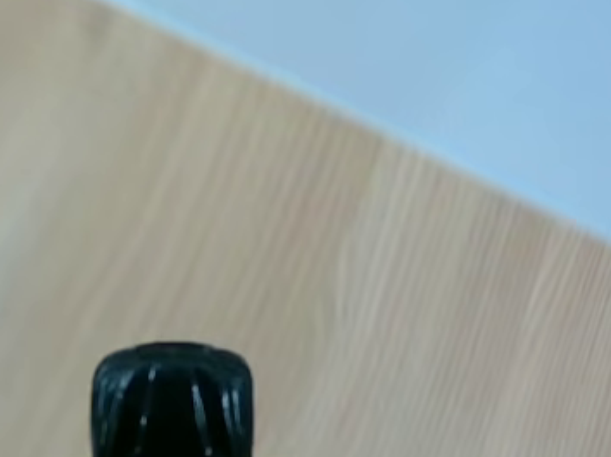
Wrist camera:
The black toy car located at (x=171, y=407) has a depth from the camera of 104 millimetres.
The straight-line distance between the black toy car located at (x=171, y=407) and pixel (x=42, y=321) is 156 millimetres.
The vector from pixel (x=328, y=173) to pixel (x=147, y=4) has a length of 103 millimetres.
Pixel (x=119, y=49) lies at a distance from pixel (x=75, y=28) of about 20 millimetres.
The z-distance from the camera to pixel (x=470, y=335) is 279 millimetres.
